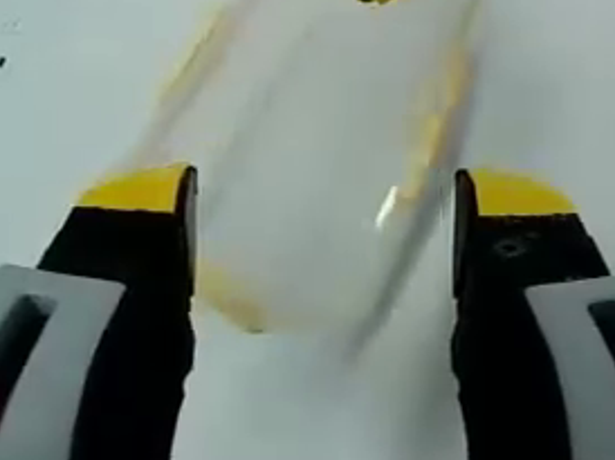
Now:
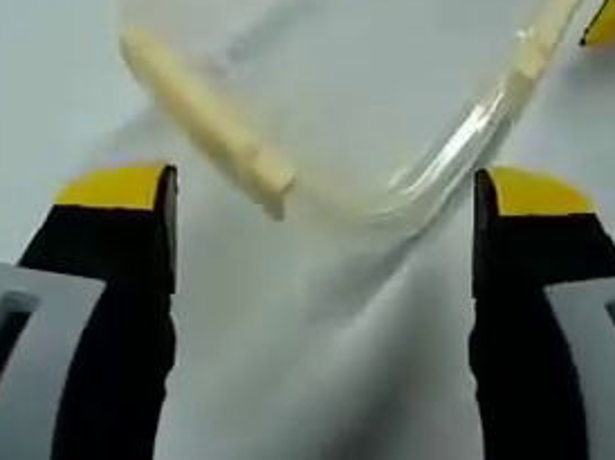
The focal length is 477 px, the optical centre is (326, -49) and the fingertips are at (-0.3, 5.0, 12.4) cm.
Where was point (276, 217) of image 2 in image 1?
[258, 331]
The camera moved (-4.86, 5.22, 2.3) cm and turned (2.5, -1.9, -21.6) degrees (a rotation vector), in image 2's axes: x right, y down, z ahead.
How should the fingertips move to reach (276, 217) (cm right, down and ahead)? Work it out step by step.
In image 1: (258, 331)
Lens distortion: too large to triangulate
Depth by eye ≈ 10.6 cm
Right of the camera ≈ -1.2 cm
Down from the camera ≈ 6.7 cm
Offset = (right, down, depth) - fingertips = (-1.2, 6.7, 10.6) - (-0.3, 5.0, 12.4) = (-0.9, 1.7, -1.8) cm
Between the fingers? maybe
